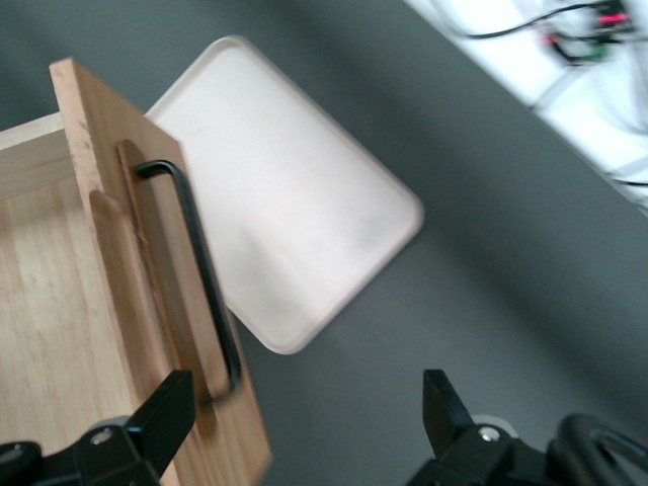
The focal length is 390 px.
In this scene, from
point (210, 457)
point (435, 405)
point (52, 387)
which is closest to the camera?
point (435, 405)

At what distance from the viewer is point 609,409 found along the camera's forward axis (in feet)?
1.55

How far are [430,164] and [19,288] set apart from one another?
461 mm

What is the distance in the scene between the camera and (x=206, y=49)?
56.4cm

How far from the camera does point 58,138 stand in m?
0.24

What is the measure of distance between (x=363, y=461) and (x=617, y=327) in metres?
0.36

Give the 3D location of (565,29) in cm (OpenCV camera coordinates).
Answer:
(31.5, -28.4, 51.3)

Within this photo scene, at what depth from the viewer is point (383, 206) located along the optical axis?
522 mm

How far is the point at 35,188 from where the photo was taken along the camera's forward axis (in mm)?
312

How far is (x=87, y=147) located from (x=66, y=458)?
0.15 m

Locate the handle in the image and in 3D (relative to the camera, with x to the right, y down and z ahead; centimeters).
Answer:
(209, 273), at (-6.4, 1.6, 20.9)

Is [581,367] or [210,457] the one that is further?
[581,367]

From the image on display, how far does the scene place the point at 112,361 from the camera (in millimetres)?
290

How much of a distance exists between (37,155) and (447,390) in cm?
29.8

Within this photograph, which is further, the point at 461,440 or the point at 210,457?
the point at 210,457

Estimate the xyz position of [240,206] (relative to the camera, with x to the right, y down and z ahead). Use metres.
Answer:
(-0.122, -0.052, 0.543)

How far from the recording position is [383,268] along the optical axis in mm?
516

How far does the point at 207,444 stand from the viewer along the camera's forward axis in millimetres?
187
